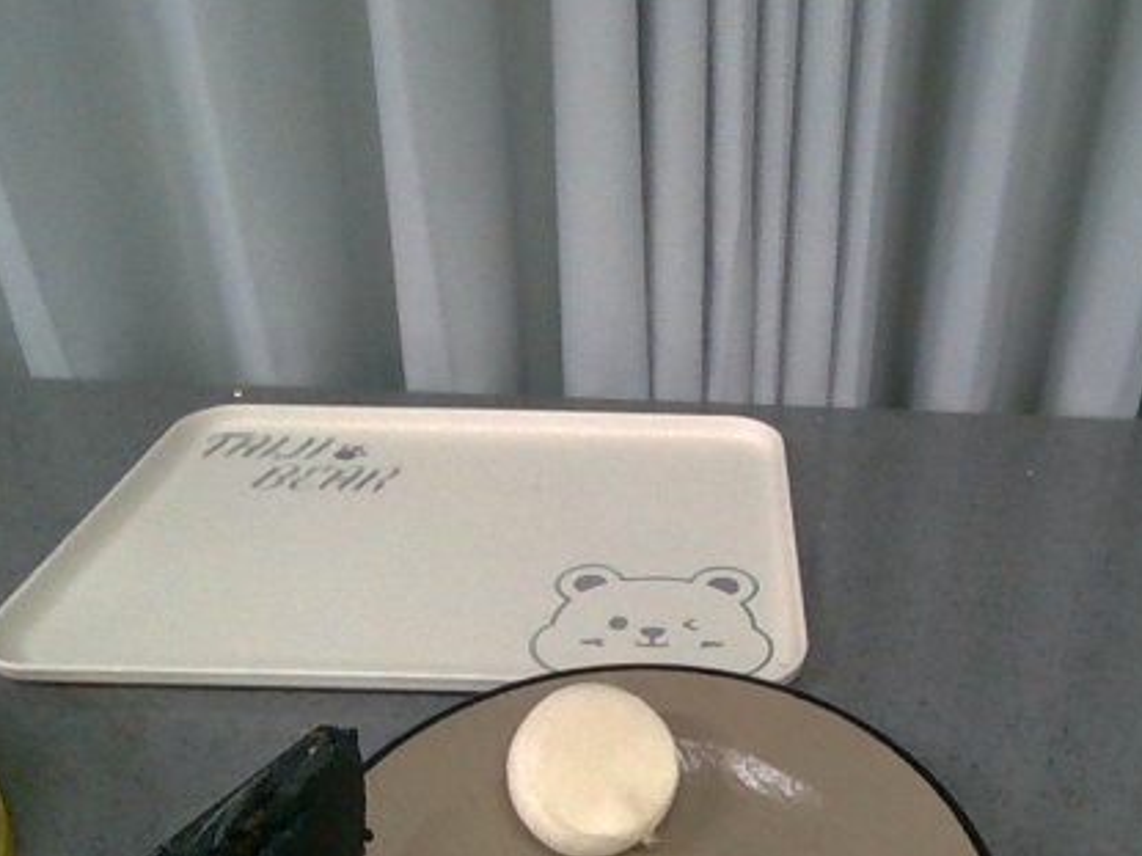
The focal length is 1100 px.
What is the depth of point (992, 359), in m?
0.736
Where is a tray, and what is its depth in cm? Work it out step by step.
Position in the image: (282, 546)
Edges: (64, 541), (795, 557)
Span in pixels = sqrt((795 - 64)^2 + (557 - 541)^2) = 731 px
Real span ≈ 37.8 cm
Depth = focal length * real span / span in pixels = 1100 * 37.8 / 731 = 56.9 cm
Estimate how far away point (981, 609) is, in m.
0.539
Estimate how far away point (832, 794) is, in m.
0.384
